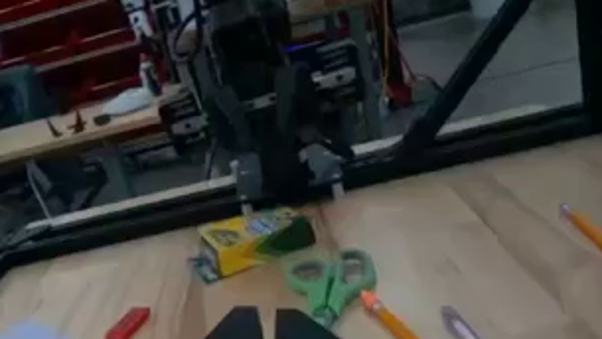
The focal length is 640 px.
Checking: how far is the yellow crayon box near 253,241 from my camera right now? 2.0ft
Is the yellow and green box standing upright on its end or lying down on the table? It is lying down on the table.
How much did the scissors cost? The photo can't tell us what the scissors cost.
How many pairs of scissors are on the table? There is one pair of scissors on the table.
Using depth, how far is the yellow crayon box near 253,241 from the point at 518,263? 0.8ft
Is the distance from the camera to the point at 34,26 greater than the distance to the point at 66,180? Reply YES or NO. YES
